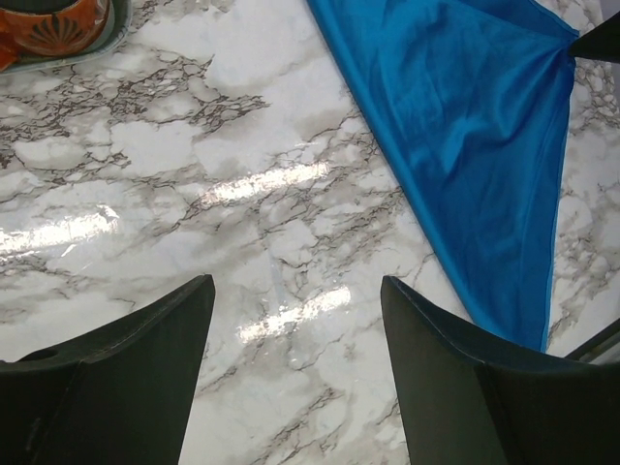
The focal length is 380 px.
The camera depth at the spot at (266, 20) is 0.326 meters.
The camera depth at the spot at (175, 280) is 0.290 meters.
The camera depth at the spot at (601, 148) is 0.542 meters.
The camera depth at the spot at (499, 167) is 0.447 meters.
The camera depth at the spot at (366, 70) is 0.367 meters.
The camera depth at the spot at (568, 36) is 0.509 meters.
Measured from the camera, the spot at (549, 211) is 0.487 meters away.
Taking depth into account, the spot at (266, 20) and the spot at (568, 36) are 0.436 meters apart.
